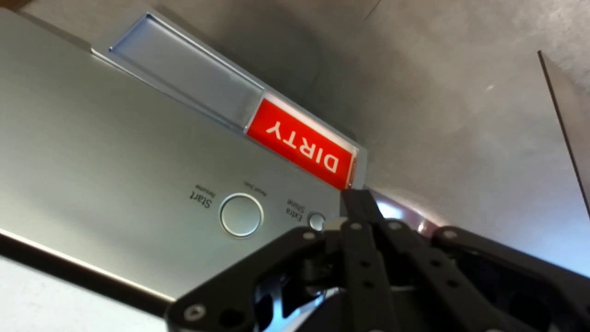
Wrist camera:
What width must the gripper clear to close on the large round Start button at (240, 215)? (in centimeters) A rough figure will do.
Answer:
About 2 centimetres across.
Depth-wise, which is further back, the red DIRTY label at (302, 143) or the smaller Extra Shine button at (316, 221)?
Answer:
Looks like the red DIRTY label.
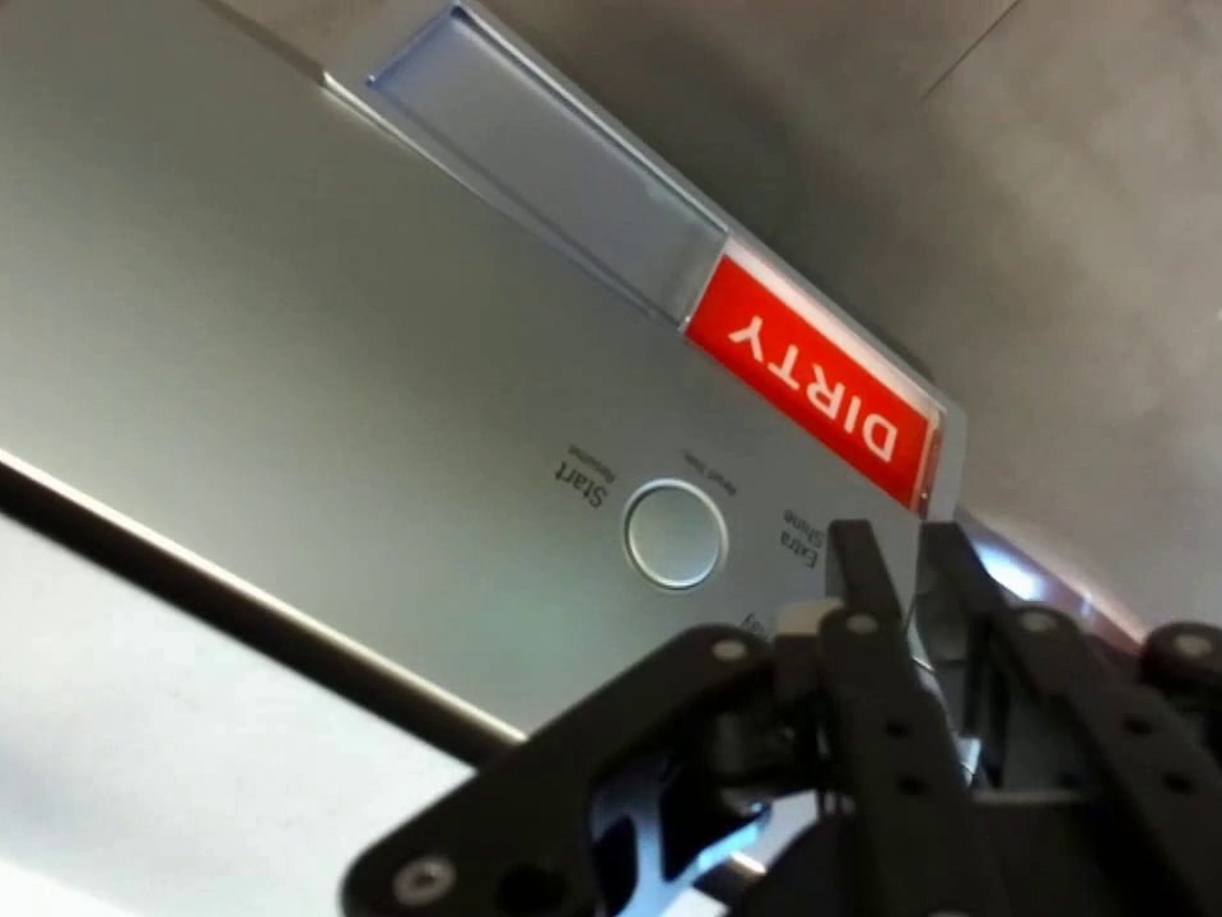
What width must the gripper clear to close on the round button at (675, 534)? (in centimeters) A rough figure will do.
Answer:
About 2 centimetres across.
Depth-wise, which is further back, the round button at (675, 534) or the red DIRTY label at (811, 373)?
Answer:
Looks like the red DIRTY label.
